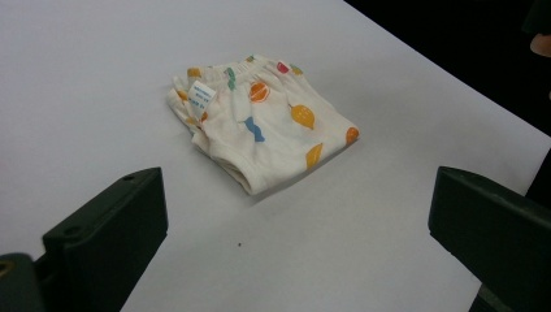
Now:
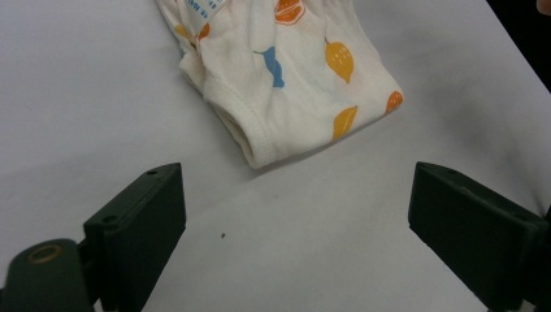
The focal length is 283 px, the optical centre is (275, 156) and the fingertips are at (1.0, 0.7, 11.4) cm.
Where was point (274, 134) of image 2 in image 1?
[261, 169]
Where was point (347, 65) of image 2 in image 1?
[309, 118]
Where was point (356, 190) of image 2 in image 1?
[337, 202]
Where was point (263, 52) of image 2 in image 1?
[244, 121]
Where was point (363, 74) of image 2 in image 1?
[323, 121]
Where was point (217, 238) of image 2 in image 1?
[235, 247]
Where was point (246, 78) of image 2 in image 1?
[235, 138]
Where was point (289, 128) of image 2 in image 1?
[272, 164]
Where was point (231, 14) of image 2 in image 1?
[220, 104]
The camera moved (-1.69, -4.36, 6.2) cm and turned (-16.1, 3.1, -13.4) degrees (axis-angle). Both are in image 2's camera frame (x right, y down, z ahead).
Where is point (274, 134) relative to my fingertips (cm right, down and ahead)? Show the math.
Match in image 1: (261, 169)
Lens distortion: small
With the camera's turn undone = (261, 169) rotated by (16.1, -3.1, 13.4) degrees = (252, 83)
Parallax in y = 83 − 134 = -51 px
Pixels from centre = 83 − 156 = -73 px
Depth = (focal length × move down − pixels from centre × move ahead) / parallax = (283 × (-4.36) − (-73) × 6.2) / (-51) = (-1233.88 − (-452.6)) / (-51) = -781.28 / (-51) = 15.3 cm
Right of the camera = (x − centre x) × depth / focal length = (274 − 275) × 15.3 / 283 = -0.1 cm
Down from the camera = (y − centre y) × depth / focal length = (134 − 156) × 15.3 / 283 = -1.2 cm
Offset = (right, down, depth) − fingertips = (-0.1, -1.2, 15.3) − (1.0, 0.7, 11.4) = (-1.1, -1.9, 3.9) cm
Between the fingers? no
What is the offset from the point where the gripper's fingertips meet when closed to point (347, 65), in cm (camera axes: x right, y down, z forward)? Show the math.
Match in image 1: (309, 118)
Lens distortion: small
With the camera's turn undone = (309, 118) rotated by (16.1, -3.1, 13.4) degrees = (314, 41)
Parallax in x = 314 − 347 = -33 px
Pixels from centre = 314 − 275 = 39 px
Depth = (focal length × move right − pixels from centre × move ahead) / parallax = (283 × (-1.69) − 39 × 6.2) / (-33) = (-478.27 − 241.8) / (-33) = -720.07 / (-33) = 21.8 cm
Right of the camera = (x − centre x) × depth / focal length = (347 − 275) × 21.8 / 283 = 5.5 cm
Down from the camera = (y − centre y) × depth / focal length = (65 − 156) × 21.8 / 283 = -7.0 cm
Offset = (right, down, depth) − fingertips = (5.5, -7.0, 21.8) − (1.0, 0.7, 11.4) = (4.5, -7.7, 10.4) cm
Between the fingers? no
